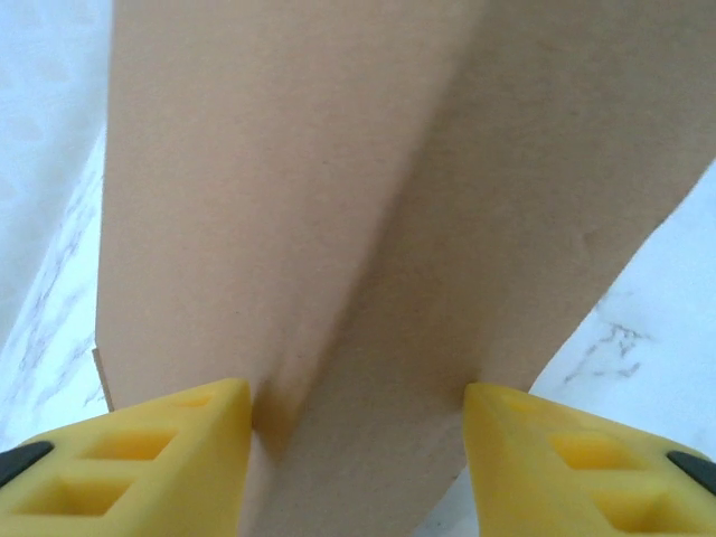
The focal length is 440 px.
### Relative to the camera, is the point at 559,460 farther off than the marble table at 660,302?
no

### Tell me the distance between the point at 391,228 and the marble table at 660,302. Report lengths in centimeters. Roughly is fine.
Close to 13 centimeters.

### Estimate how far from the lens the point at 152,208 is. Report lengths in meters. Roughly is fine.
It's roughly 0.15 meters from the lens.

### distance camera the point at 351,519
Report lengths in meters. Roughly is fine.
Close to 0.12 meters.

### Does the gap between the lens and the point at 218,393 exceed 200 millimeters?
no

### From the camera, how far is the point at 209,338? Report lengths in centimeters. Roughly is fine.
It's roughly 12 centimeters from the lens.

